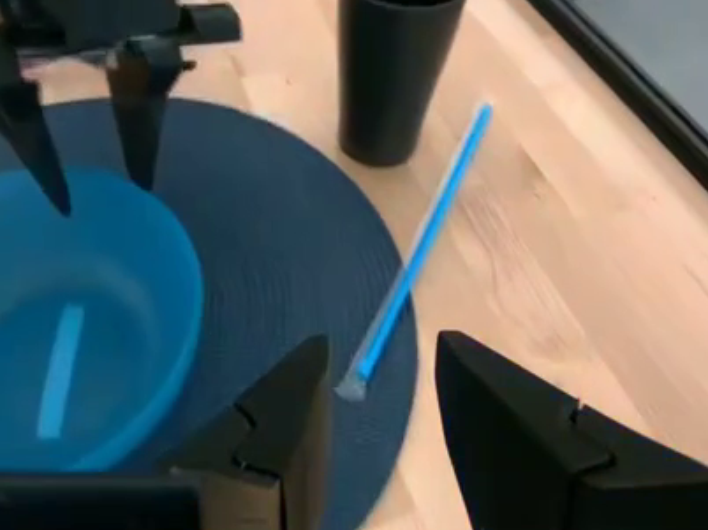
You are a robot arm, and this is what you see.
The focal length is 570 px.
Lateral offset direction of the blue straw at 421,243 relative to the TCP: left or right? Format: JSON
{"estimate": "right"}

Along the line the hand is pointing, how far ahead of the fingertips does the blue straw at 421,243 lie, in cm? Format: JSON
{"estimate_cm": 25.3}

